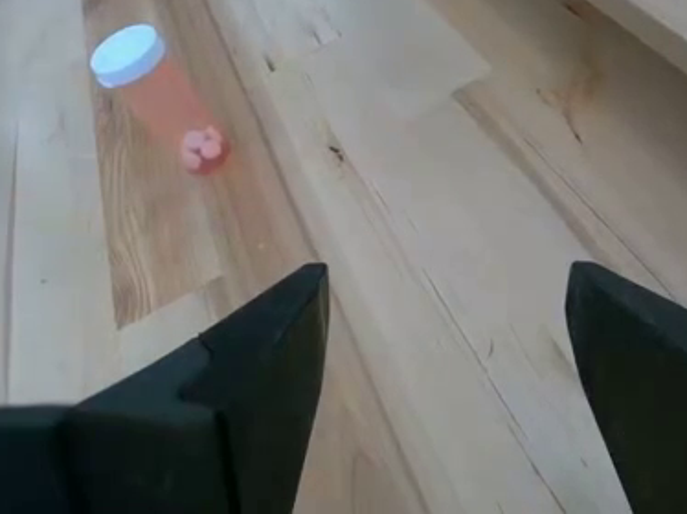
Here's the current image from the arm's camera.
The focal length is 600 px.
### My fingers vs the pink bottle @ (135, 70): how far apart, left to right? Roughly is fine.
11 centimeters to the left

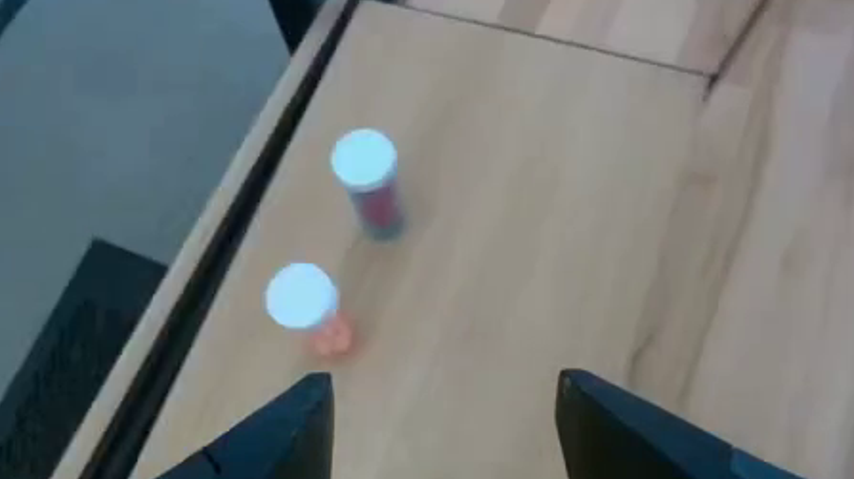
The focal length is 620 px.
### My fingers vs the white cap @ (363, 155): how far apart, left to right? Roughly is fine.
2 centimeters to the left

